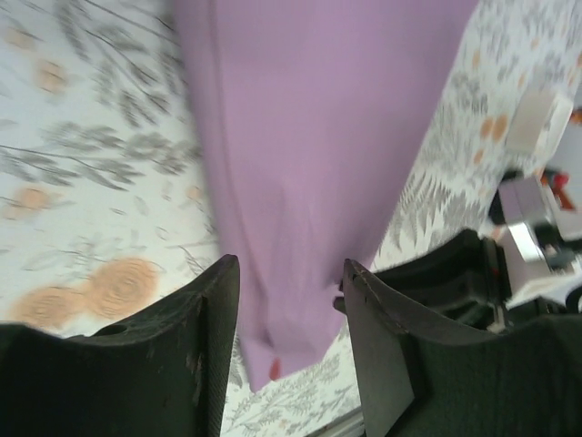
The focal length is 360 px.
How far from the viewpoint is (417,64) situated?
1.010 ft

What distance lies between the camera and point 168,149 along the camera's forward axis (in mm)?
218

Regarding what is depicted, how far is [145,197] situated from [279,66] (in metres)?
0.122

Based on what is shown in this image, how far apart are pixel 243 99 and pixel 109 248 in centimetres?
12.5

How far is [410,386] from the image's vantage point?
6.2 cm

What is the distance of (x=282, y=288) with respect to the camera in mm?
313

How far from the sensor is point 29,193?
0.182 meters

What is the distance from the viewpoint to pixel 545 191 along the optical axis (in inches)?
8.39

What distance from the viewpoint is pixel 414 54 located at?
30.1cm

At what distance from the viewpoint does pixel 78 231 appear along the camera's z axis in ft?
0.666

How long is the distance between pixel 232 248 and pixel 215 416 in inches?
6.81

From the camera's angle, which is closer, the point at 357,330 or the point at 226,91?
the point at 357,330

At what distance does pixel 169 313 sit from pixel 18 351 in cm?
5.2

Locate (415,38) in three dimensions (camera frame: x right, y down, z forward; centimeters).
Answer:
(10.7, -15.1, 29.6)

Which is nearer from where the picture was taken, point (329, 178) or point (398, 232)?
point (329, 178)

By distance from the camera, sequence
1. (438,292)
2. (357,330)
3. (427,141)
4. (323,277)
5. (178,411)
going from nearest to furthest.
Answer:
(178,411)
(357,330)
(438,292)
(323,277)
(427,141)

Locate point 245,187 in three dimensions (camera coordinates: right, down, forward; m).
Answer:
(-0.030, -0.023, 0.255)

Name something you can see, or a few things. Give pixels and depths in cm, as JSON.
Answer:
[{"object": "paper", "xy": [309, 137], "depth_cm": 26.9}]
